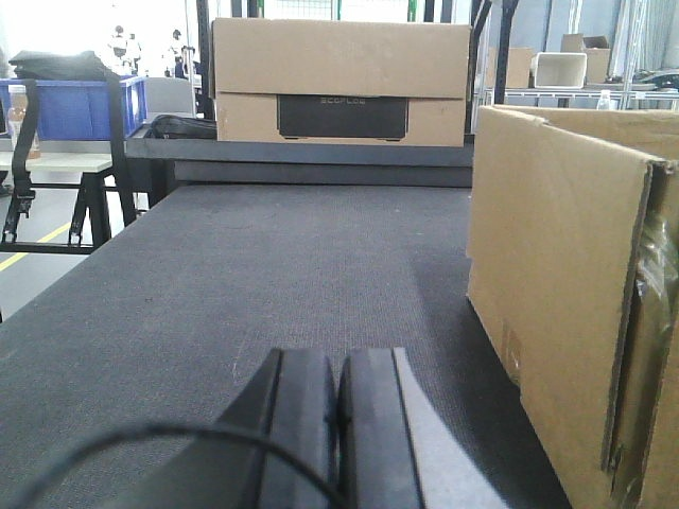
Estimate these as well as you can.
Question: Estimate the actual length of the black label at (343, 119).
Answer: 23.7 cm

Question: How far is the carton at (562, 308) from where the picture was taken?
Answer: 28.9 cm

Question: Judging by the image, how wide do you think the black label at (343, 119) is?
Answer: 7.2 cm

